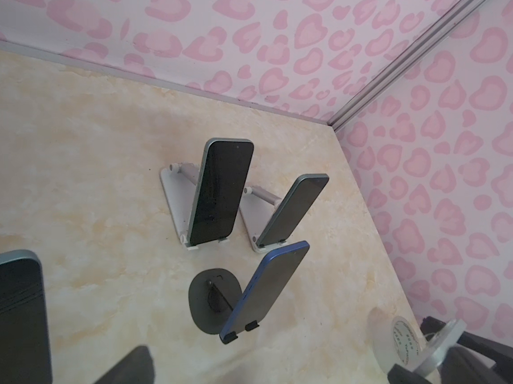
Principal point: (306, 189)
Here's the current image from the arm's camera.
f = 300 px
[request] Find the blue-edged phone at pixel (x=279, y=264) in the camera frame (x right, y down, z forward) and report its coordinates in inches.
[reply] (-0.8, 2.9, 12.8)
